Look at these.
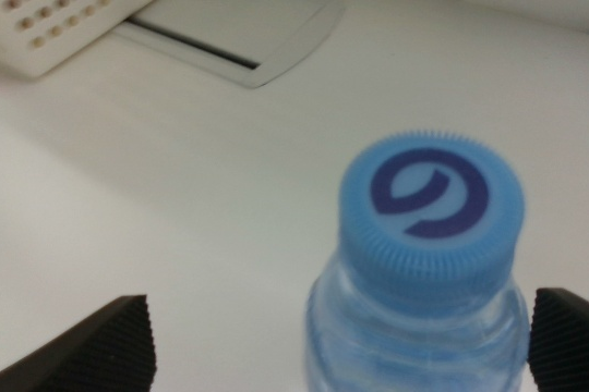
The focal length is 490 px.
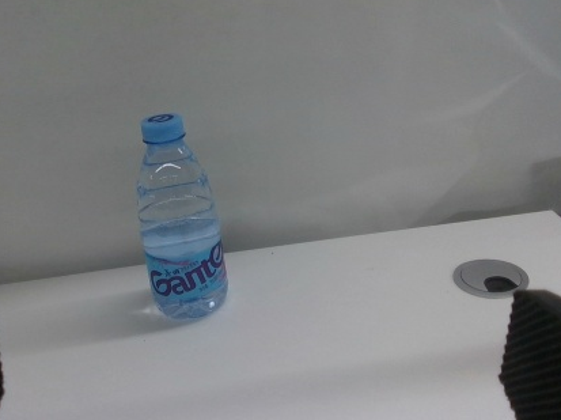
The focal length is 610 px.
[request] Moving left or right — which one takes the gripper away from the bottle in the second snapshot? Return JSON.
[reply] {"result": "right"}
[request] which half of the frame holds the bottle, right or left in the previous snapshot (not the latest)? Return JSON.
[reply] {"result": "right"}
